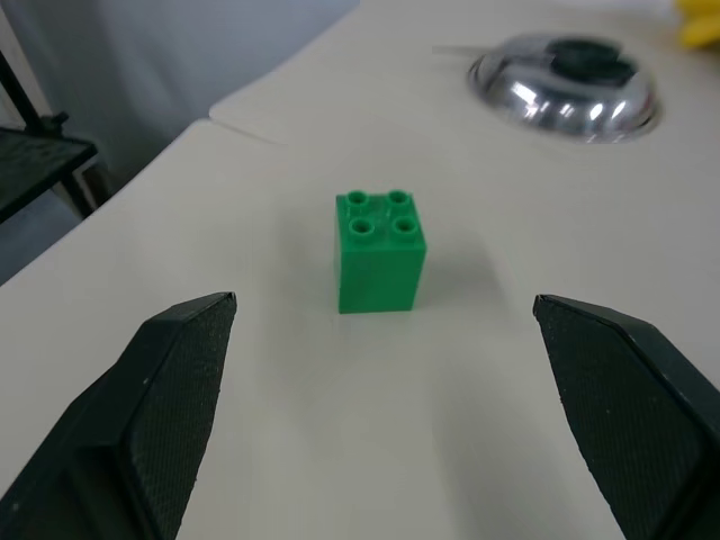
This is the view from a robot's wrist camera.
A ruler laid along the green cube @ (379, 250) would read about 4.8 centimeters.
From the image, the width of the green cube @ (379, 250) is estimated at 3.1 centimeters.
